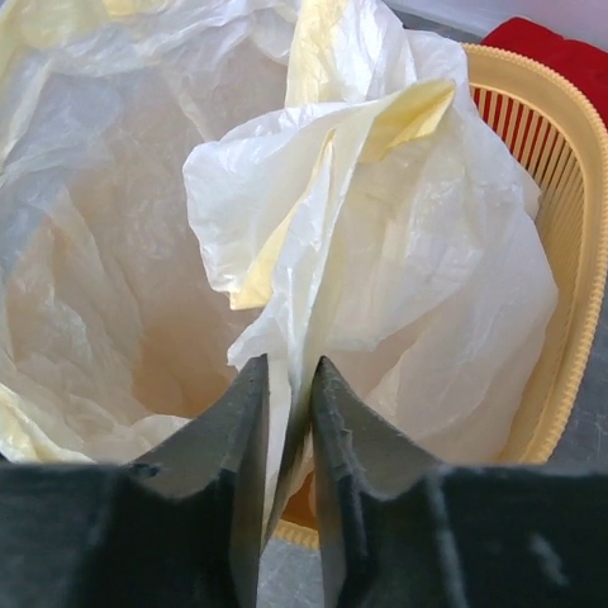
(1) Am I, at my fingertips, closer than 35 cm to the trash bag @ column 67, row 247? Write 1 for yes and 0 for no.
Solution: 1
